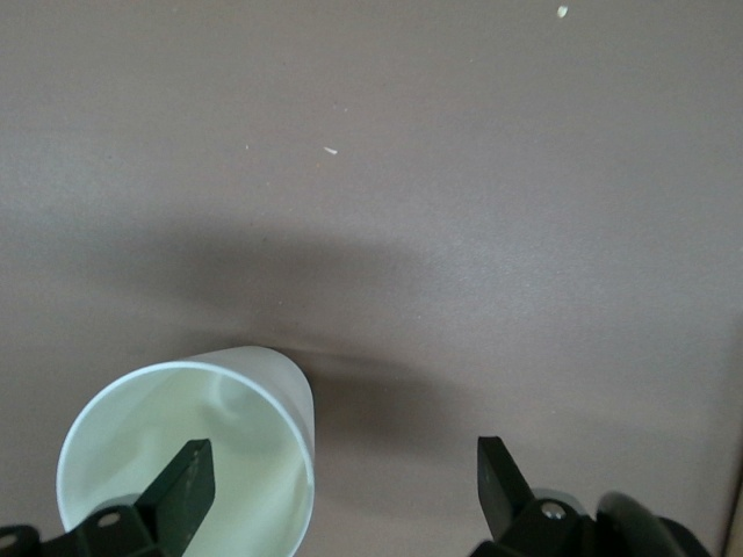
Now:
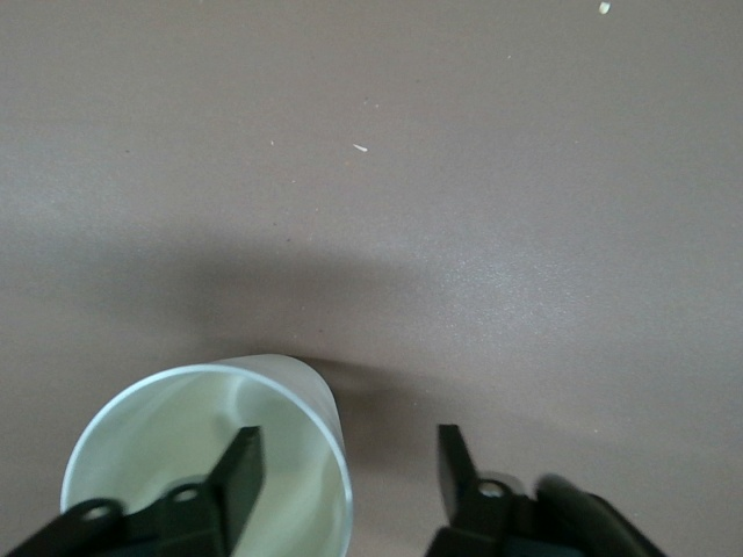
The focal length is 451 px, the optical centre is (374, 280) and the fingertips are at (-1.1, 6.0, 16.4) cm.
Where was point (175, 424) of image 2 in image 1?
[161, 412]
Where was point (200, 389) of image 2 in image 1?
[182, 381]
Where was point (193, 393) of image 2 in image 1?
[176, 385]
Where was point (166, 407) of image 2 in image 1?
[150, 399]
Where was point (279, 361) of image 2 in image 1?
[256, 353]
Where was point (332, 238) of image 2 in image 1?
[306, 237]
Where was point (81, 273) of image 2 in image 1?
[72, 272]
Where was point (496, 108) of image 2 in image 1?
[459, 110]
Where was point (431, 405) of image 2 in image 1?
[421, 388]
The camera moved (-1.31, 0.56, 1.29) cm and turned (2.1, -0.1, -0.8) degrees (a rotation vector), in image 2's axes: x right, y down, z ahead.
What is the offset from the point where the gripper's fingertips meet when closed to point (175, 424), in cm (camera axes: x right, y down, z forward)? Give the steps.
Match in image 1: (161, 412)
Lens distortion: small, but the parallax is too slight for a reliable depth
Estimated depth ≈ 16.8 cm
Right of the camera = (x - centre x) · depth / focal length = (175 - 374) · 16.8 / 451 = -7.4 cm
Down from the camera = (y - centre y) · depth / focal length = (424 - 280) · 16.8 / 451 = 5.4 cm
From the fingertips = (right, down, depth) - fingertips = (-7.4, 5.4, 16.8) - (-1.1, 6.0, 16.4) = (-6.3, -0.6, 0.4) cm
Would the fingertips close on that exact spot? no
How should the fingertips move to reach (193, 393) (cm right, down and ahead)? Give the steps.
Match in image 1: (176, 385)
Lens distortion: small
With the camera's turn undone = (176, 385) rotated by (-2.1, 0.1, 0.8) degrees = (174, 400)
Parallax in x = 174 - 193 = -19 px
Pixels from centre = 174 - 374 = -200 px
Depth = (focal length · move right - pixels from centre · move ahead) / parallax = (451 · (-1.31) - (-200) · 1.29) / (-19) = (-590.81 - (-258)) / (-19) = -332.81 / (-19) = 17.5 cm
Right of the camera = (x - centre x) · depth / focal length = (193 - 374) · 17.5 / 451 = -7.0 cm
Down from the camera = (y - centre y) · depth / focal length = (393 - 280) · 17.5 / 451 = 4.4 cm
From the fingertips = (right, down, depth) - fingertips = (-7.0, 4.4, 17.5) - (-1.1, 6.0, 16.4) = (-5.9, -1.6, 1.1) cm
Would the fingertips close on that exact spot? no
